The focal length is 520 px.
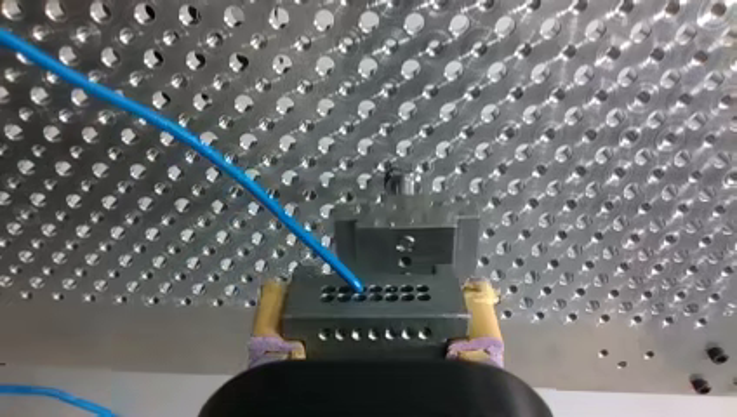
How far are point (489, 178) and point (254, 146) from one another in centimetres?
14.5

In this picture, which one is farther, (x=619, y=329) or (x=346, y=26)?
(x=619, y=329)

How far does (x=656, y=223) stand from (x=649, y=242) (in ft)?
0.049

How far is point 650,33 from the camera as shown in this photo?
0.908 ft

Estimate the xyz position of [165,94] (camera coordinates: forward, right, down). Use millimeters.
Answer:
(297, -116, -73)

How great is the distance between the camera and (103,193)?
329 mm

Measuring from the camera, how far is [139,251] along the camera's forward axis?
1.163ft

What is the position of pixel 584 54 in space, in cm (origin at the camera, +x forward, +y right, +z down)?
(28.3, 11.5, -9.1)

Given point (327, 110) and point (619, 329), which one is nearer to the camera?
point (327, 110)

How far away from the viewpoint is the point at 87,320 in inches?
14.53

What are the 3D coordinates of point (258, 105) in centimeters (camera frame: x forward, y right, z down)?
(30.0, -6.4, -6.8)

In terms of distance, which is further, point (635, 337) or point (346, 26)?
point (635, 337)

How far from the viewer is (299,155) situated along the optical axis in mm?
317

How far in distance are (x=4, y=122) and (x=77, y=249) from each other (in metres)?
0.091

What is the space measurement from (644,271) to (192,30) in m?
0.325

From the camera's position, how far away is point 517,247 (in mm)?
351

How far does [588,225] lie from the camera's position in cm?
34.3

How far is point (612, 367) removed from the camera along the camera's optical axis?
41.3 centimetres

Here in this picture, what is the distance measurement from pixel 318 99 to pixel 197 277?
6.18 inches

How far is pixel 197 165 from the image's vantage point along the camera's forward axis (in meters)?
0.320

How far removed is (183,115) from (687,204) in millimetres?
315
